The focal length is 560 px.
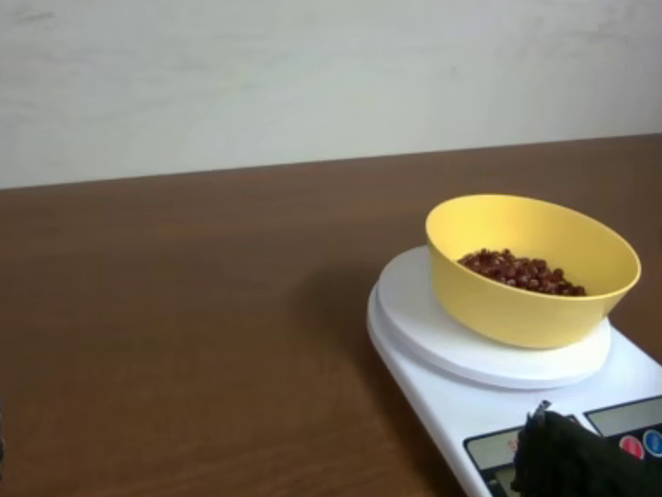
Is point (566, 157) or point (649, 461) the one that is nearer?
point (649, 461)

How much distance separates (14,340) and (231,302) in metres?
0.152

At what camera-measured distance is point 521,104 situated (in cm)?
71.9

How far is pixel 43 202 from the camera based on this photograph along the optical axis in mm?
529

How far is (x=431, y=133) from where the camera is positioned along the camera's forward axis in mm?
695

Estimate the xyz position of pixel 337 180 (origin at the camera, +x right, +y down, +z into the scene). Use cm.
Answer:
(0.5, -7.5, 61.8)

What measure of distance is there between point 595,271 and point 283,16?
1.257 ft

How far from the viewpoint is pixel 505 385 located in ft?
1.046

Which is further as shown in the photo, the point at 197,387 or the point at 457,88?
the point at 457,88

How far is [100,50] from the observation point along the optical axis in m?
0.520

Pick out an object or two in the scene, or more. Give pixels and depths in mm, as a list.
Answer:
- round pale-yellow plastic bowl [526,311]: 308 mm

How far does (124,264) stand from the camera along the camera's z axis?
1.463 ft

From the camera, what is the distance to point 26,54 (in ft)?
1.636

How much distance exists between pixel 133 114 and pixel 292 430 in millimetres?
390

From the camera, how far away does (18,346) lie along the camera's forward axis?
1.157 feet

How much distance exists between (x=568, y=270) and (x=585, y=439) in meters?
0.326

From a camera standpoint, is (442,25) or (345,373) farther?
(442,25)

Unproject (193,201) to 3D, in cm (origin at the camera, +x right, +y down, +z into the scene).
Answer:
(-13.9, -4.8, 55.4)
